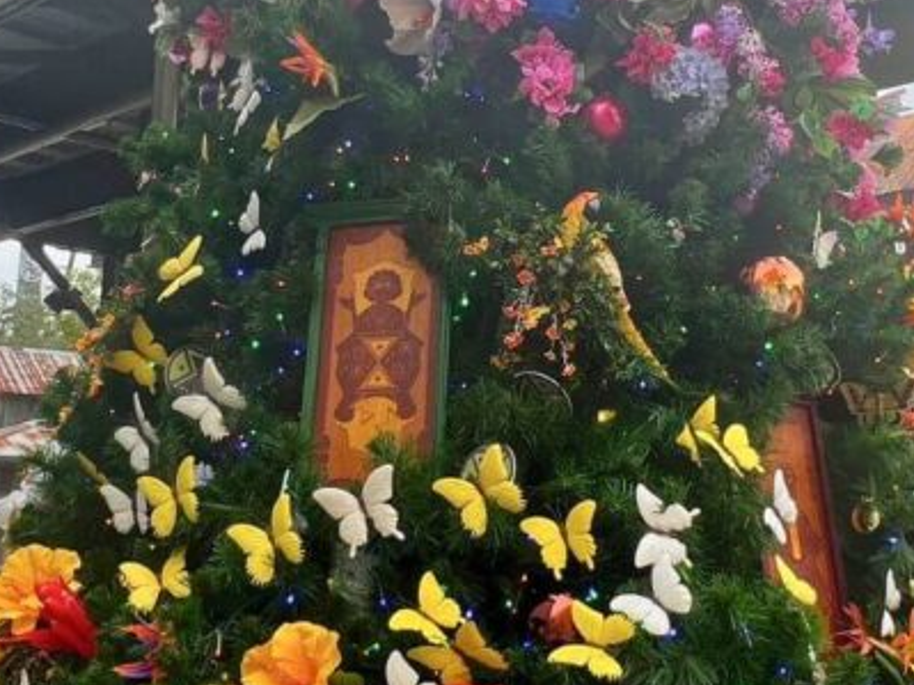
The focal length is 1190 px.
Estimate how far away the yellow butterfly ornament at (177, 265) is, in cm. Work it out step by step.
Edges: (198, 235), (159, 304)
Real size ≈ 13.6 cm
Size in pixels = √((198 - 159)² + (304 - 235)²) = 79 px
Distance = focal length × real size / size in pixels = 1190 × 13.6 / 79 = 204.9 cm
